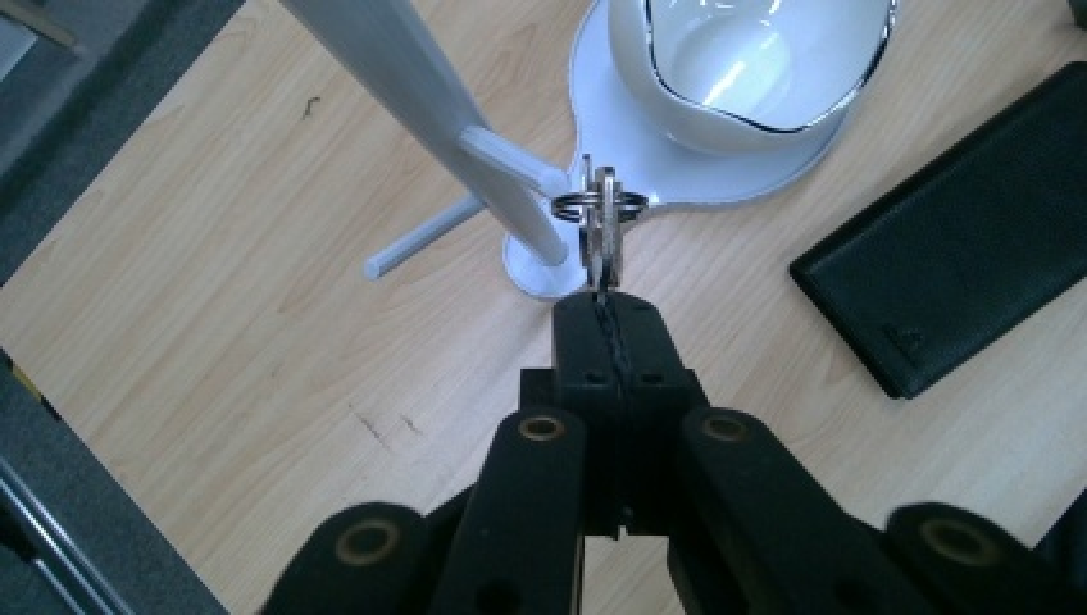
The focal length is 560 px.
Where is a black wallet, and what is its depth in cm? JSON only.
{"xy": [960, 252], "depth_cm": 29.4}
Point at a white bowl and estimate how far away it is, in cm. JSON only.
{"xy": [742, 70], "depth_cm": 32.3}
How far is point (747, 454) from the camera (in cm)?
6.7
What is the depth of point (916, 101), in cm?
32.3
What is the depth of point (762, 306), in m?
0.323
